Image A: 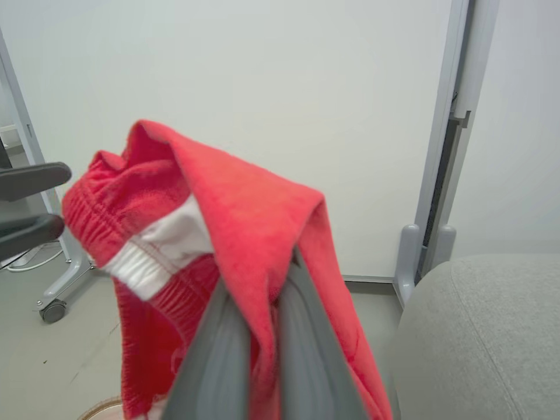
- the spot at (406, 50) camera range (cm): 54.1
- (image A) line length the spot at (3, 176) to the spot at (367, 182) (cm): 64.1
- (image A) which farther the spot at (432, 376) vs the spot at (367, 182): spot at (367, 182)
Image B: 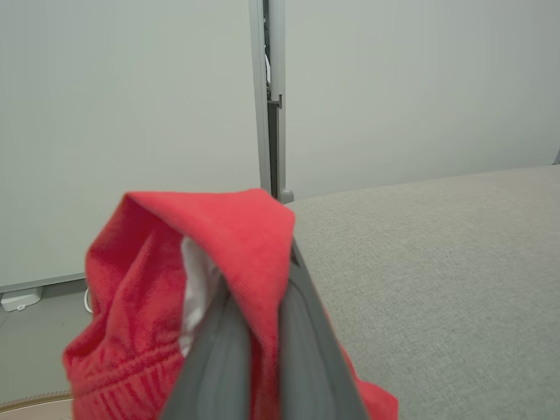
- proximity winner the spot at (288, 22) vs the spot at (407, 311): spot at (407, 311)
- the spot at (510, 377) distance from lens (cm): 21.6
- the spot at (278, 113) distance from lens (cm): 73.0
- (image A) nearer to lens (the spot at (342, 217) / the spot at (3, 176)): spot at (3, 176)
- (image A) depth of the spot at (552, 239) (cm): 67.3
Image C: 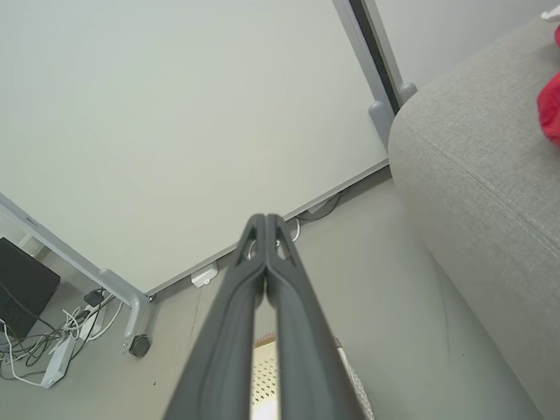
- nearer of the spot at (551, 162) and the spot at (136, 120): spot at (551, 162)
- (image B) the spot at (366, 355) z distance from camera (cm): 25.1
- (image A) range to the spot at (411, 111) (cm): 59.0
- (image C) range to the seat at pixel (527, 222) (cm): 21.7
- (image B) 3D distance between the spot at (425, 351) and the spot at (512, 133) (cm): 102.8
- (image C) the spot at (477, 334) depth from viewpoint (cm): 47.5
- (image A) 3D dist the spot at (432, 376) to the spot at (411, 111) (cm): 48.0
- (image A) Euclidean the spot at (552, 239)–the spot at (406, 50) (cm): 56.4
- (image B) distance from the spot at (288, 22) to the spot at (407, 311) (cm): 64.2
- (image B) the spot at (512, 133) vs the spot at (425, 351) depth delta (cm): 70.8
